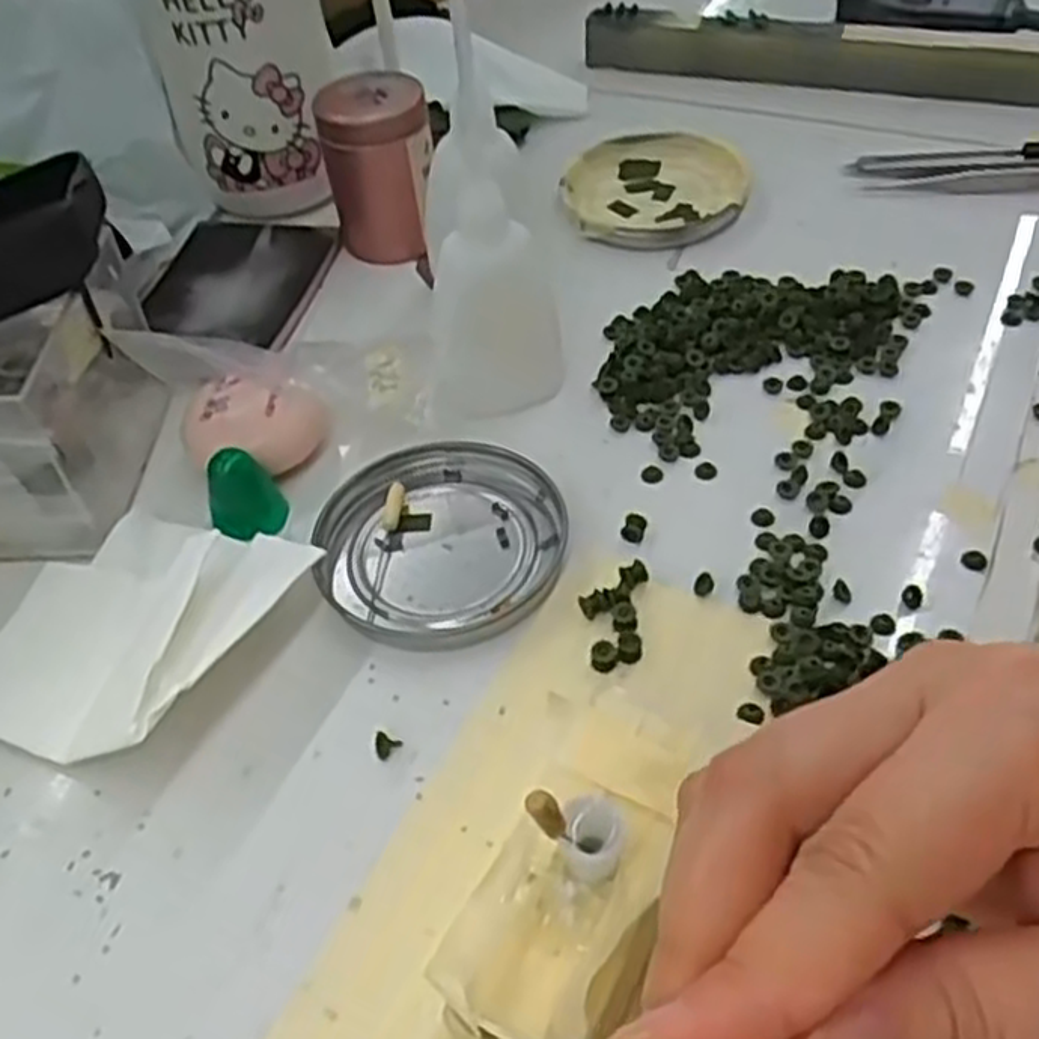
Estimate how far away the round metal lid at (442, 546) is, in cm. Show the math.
Opposite edges: (310, 538), (569, 538)
True span ≈ 8.2 cm
Apparent span = 569 − 310 = 259 px
Focal length ≈ 1040 px
Distance = focal length × true span ÷ apparent span = 1040 × 8.2 ÷ 259 = 32.9 cm
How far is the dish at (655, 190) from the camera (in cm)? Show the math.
Opposite edges: (559, 191), (750, 183)
True span ≈ 8.4 cm
Apparent span = √((750 − 559)² + (191 − 183)²) = 191 px
Distance = focal length × true span ÷ apparent span = 1040 × 8.4 ÷ 191 = 45.7 cm
